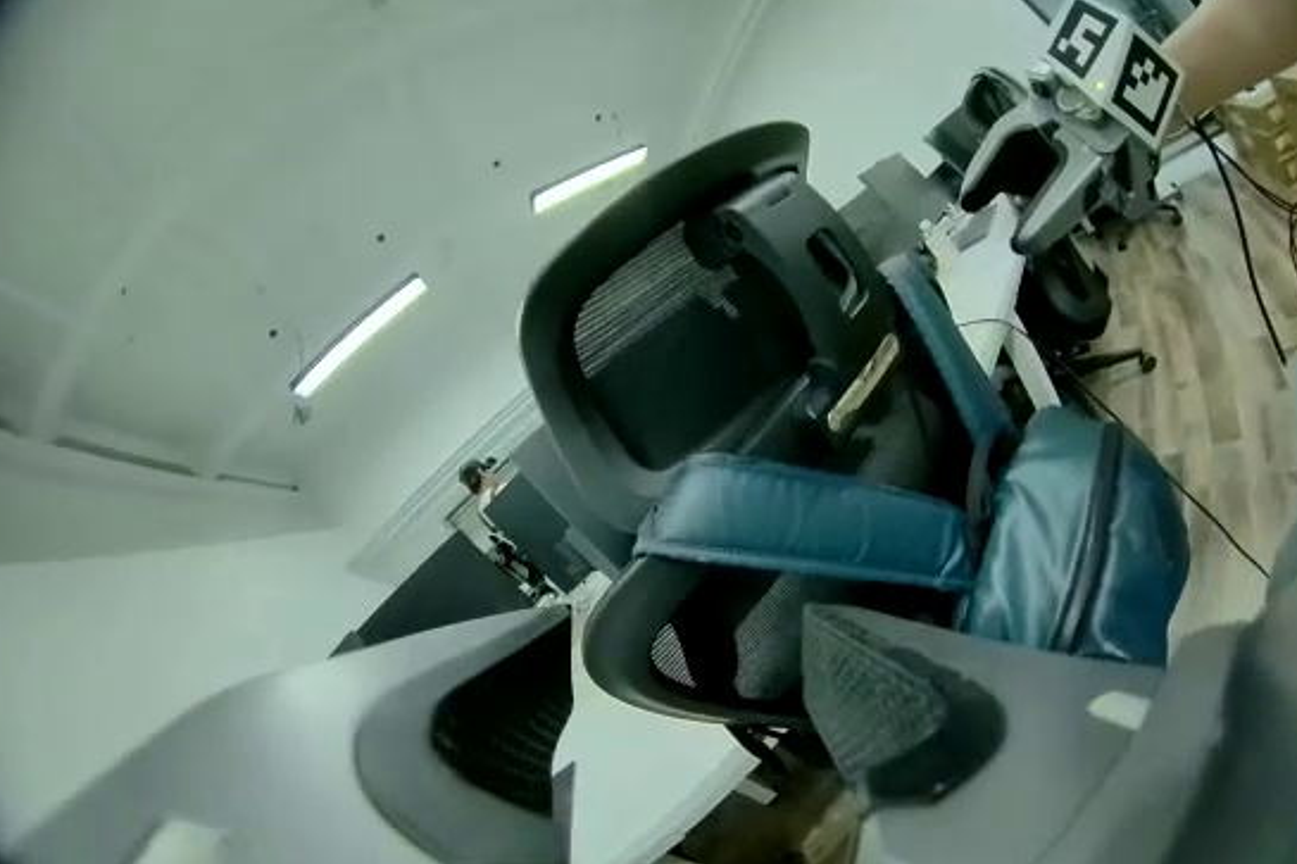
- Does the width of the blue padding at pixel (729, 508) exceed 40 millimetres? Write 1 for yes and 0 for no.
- 1
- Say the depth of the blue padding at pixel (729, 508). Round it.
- 19 centimetres
